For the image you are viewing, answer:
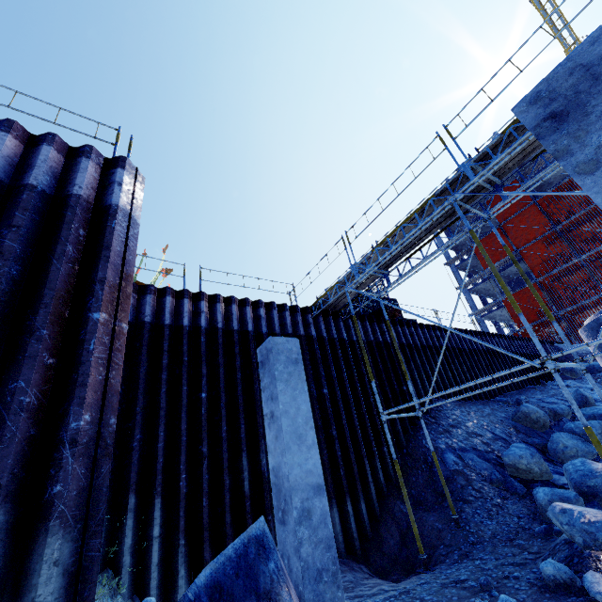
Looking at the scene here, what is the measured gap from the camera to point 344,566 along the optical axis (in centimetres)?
737

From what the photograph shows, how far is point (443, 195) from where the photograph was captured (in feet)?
25.1

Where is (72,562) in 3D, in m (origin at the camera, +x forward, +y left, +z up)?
(2.80, 2.12, -2.43)

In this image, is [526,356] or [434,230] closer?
[434,230]

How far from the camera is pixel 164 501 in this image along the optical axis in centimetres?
650

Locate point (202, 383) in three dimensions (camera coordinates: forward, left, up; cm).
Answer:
(810, 265, -222)

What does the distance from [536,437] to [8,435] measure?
1444 centimetres

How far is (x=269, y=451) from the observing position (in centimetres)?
500

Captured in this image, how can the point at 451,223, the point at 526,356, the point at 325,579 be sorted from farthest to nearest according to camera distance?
the point at 526,356 → the point at 451,223 → the point at 325,579

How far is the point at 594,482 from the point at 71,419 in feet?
32.8

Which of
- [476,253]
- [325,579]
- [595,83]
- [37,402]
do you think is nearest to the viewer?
[595,83]

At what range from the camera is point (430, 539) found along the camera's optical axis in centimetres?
755

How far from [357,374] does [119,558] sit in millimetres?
8219

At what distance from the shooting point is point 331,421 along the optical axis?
9.57 metres

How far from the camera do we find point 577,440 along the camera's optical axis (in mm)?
9945

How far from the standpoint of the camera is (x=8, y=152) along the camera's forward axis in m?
4.40

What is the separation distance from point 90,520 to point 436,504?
8935mm

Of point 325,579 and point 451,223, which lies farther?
point 451,223

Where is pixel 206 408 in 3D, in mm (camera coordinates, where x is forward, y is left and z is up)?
(7832, 2460, -2802)

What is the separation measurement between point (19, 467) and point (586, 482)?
1021 centimetres

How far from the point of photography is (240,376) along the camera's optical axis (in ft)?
28.7

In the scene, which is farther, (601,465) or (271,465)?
(601,465)

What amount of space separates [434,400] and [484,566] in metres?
7.42
